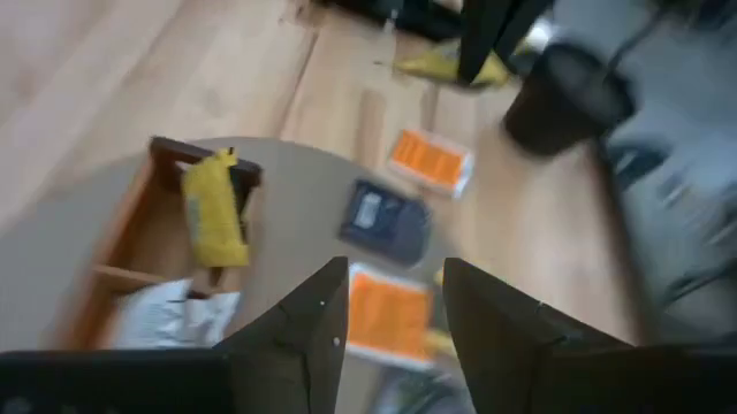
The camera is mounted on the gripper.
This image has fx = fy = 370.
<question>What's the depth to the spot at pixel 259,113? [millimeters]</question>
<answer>about 345 mm</answer>
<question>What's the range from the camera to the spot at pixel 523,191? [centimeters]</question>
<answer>about 41.4 cm</answer>
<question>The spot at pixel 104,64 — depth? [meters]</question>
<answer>about 0.315 m</answer>
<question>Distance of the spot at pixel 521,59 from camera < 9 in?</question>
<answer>nope</answer>
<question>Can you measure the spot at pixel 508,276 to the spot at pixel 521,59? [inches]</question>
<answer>about 13.4 in</answer>
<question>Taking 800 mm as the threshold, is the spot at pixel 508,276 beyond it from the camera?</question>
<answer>nope</answer>
